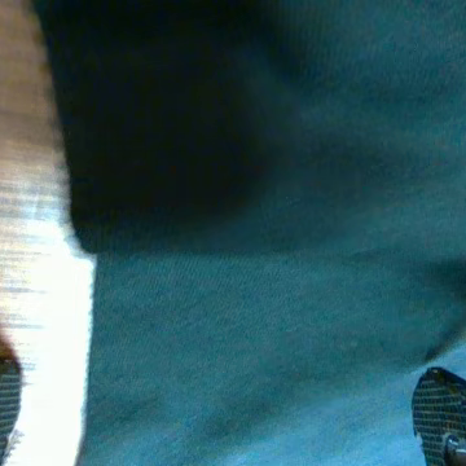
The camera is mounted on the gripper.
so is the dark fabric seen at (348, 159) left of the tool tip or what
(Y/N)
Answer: N
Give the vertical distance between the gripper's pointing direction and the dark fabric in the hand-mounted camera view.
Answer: Up by 5.0 centimetres
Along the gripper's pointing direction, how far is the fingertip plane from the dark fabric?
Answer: ~0.7 centimetres
